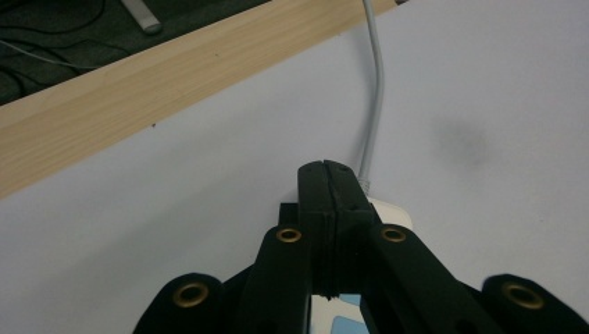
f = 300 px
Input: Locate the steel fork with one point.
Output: no steel fork visible
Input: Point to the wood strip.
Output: <139, 89>
